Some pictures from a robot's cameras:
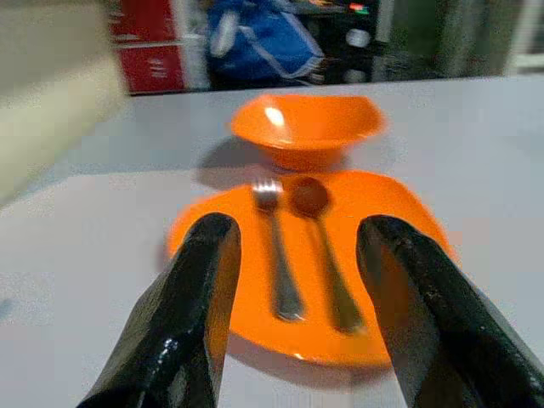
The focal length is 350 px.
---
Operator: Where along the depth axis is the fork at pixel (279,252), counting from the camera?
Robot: The fork at pixel (279,252) has a depth from the camera of 273 mm.
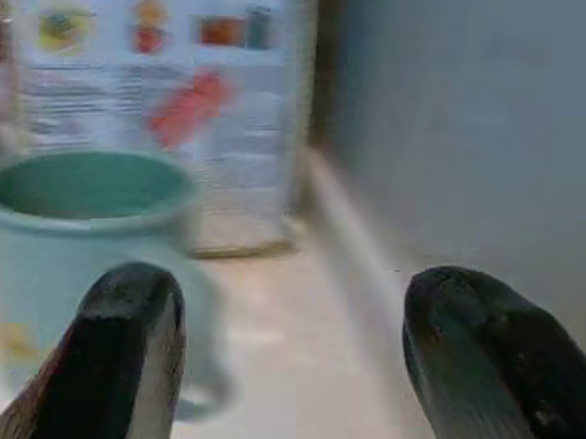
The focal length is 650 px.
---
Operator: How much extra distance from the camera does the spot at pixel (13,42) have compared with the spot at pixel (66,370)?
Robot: Measured from the camera, the spot at pixel (13,42) sits behind the spot at pixel (66,370) by 216 mm.
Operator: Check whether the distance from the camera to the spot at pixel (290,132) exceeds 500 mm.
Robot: No
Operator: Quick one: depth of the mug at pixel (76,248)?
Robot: The camera sees the mug at pixel (76,248) at a depth of 196 mm.
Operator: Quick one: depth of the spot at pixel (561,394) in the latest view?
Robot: The camera sees the spot at pixel (561,394) in the latest view at a depth of 69 mm.
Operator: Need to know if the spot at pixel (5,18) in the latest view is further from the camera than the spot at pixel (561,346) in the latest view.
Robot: Yes
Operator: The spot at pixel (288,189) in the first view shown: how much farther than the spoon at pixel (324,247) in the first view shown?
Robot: How much farther the spot at pixel (288,189) in the first view shown is than the spoon at pixel (324,247) in the first view shown from the camera: 73 mm.
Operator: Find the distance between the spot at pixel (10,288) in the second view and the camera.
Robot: Seen from the camera, the spot at pixel (10,288) in the second view lies at a depth of 207 mm.
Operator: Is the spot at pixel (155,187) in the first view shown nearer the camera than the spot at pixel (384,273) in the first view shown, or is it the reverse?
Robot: In the depth comparison of the spot at pixel (155,187) in the first view shown and the spot at pixel (384,273) in the first view shown, the closer one is the spot at pixel (384,273) in the first view shown.
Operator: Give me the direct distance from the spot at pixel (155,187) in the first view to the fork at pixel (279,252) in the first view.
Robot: The 3D distance between the spot at pixel (155,187) in the first view and the fork at pixel (279,252) in the first view comes to 195 mm.
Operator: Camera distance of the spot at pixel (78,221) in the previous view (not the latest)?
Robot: The camera sees the spot at pixel (78,221) in the previous view (not the latest) at a depth of 345 mm.
